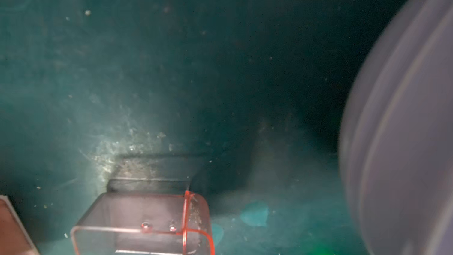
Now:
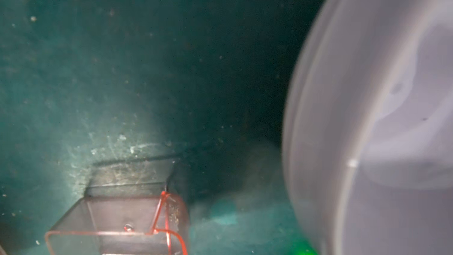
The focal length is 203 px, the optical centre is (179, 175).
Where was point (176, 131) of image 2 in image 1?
[217, 130]
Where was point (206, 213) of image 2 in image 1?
[236, 214]
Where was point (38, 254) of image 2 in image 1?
[65, 247]
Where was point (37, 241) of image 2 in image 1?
[65, 234]
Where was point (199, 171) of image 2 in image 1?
[235, 171]
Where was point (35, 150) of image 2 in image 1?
[74, 143]
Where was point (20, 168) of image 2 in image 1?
[57, 161]
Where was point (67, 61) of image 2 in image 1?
[116, 56]
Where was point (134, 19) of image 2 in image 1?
[188, 17]
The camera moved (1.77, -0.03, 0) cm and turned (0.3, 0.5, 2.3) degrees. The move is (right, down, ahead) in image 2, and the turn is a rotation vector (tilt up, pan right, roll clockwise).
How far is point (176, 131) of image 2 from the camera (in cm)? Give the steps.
Match in image 1: (217, 130)
Lens distortion: small
With the camera's turn undone = (217, 130) rotated by (-0.3, -0.5, -2.3) degrees = (213, 130)
Shift in x = 213 − 176 = 37 px
Pixels from centre = 213 − 179 = 34 px
Depth = (focal length × move right − pixels from centre × move ahead) ÷ shift = (203 × 1.77 − 34 × 0) ÷ 37 = (359.31 − 0) ÷ 37 = 359.31 ÷ 37 = 9.7 cm
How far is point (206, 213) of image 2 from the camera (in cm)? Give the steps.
Match in image 1: (236, 214)
Lens distortion: small
With the camera's turn undone = (236, 214) rotated by (-0.3, -0.5, -2.3) degrees = (236, 213)
Shift in x = 236 − 206 = 30 px
Pixels from centre = 236 − 179 = 57 px
Depth = (focal length × move right − pixels from centre × move ahead) ÷ shift = (203 × 1.77 − 57 × 0) ÷ 30 = (359.31 − 0) ÷ 30 = 359.31 ÷ 30 = 12.0 cm
